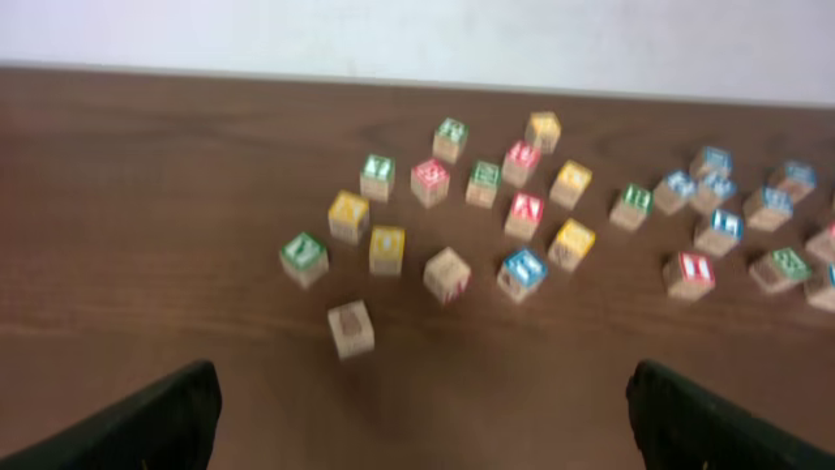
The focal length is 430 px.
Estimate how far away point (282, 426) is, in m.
0.32
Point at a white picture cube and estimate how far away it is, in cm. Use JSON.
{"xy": [352, 330], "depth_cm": 33.6}
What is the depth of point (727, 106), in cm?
59.6
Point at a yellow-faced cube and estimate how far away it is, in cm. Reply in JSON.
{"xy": [349, 209], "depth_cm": 40.2}
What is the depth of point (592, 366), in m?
0.37
